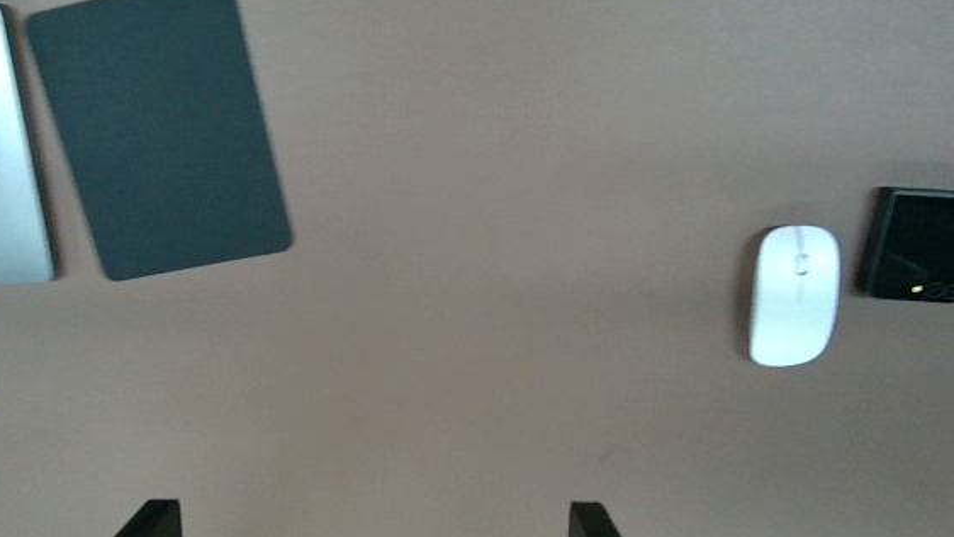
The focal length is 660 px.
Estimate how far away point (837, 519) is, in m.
0.564
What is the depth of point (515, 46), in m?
0.471
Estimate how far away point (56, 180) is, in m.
0.514
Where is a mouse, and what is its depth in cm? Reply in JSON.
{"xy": [796, 272], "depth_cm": 48.1}
